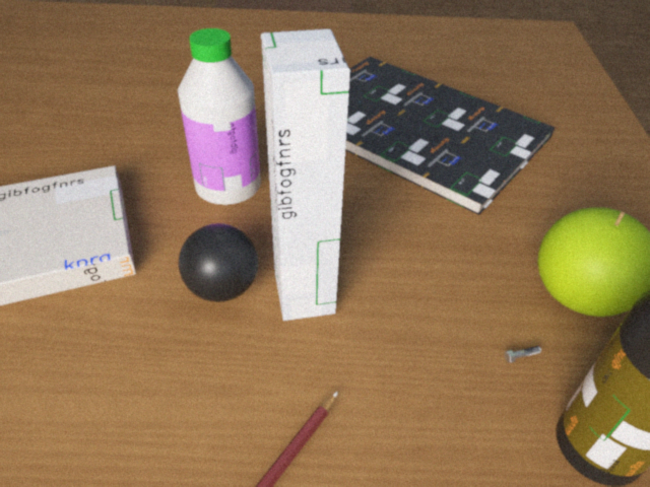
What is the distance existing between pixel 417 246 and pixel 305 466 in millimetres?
205

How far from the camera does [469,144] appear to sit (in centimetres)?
54.3

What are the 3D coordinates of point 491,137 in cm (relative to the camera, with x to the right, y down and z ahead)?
(16.4, -10.5, 55.3)

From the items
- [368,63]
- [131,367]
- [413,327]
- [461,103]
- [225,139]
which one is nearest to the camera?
[131,367]

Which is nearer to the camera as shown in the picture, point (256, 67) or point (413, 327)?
point (413, 327)

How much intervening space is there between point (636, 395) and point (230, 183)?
1.094ft

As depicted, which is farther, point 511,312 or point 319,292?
point 511,312

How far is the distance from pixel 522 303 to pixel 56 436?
1.079ft

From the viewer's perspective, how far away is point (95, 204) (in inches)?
17.88

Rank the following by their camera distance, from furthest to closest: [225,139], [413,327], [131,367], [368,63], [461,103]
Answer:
1. [368,63]
2. [461,103]
3. [225,139]
4. [413,327]
5. [131,367]

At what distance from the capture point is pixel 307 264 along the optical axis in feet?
1.20

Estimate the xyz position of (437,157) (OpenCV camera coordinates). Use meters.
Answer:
(0.106, -0.081, 0.527)

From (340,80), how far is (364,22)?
539mm

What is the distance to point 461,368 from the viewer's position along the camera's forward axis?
0.38 m

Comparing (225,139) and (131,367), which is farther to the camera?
(225,139)

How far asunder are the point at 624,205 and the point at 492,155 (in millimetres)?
124

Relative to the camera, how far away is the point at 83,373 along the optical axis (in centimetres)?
36.8

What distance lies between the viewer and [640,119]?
221.0cm

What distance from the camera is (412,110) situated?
0.58 meters

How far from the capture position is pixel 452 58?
0.70 metres

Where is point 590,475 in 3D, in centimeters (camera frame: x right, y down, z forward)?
(15.4, 13.5, 32.4)

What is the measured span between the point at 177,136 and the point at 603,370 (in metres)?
0.44

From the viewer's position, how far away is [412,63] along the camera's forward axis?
0.69m
